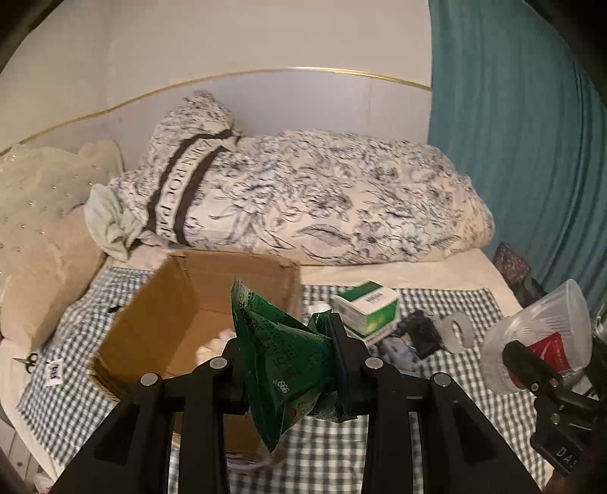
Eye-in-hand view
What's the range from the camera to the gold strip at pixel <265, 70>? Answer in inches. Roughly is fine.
The gold strip at pixel <265, 70> sits about 35 inches away.

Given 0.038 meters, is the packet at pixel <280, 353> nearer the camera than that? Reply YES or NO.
NO

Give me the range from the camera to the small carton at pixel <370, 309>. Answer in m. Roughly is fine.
Approximately 0.34 meters.

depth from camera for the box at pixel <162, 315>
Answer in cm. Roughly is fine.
Close to 34 centimeters.

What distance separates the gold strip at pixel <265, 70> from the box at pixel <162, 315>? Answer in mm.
About 1191 millimeters.

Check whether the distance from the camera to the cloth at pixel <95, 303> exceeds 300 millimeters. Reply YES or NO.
YES

